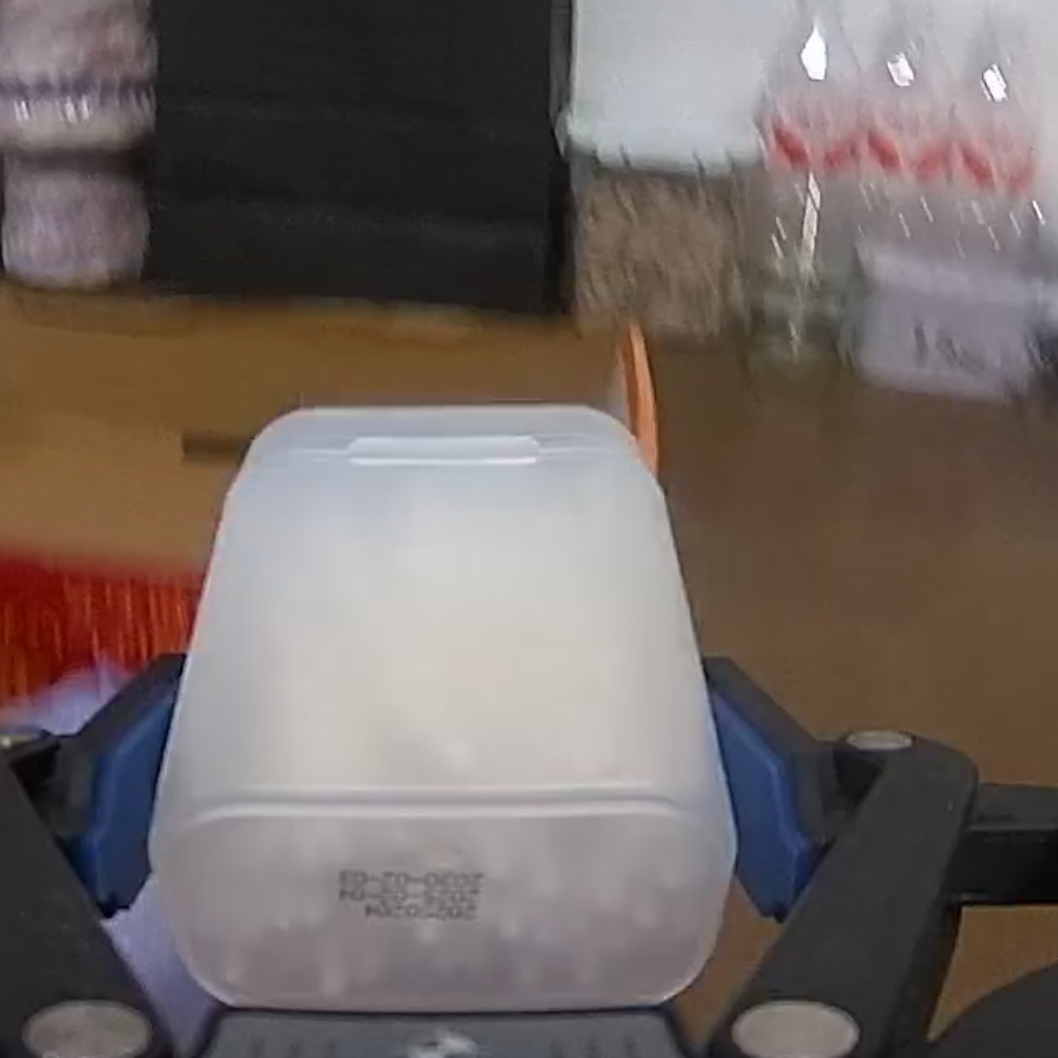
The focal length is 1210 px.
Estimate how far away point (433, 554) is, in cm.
13.2
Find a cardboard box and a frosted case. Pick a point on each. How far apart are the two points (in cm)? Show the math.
Cardboard box: at (17, 465), depth ≈ 50.5 cm
Frosted case: at (439, 757), depth ≈ 10.7 cm
Gap across the image ≈ 18.8 cm
Depth gap = 50.5 - 10.7 = 39.8 cm
Distance = √(gap across the image² + depth gap²) = √(18.8² + 39.8²) = 44.0 cm
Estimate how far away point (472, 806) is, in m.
0.102
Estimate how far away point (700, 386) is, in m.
0.645
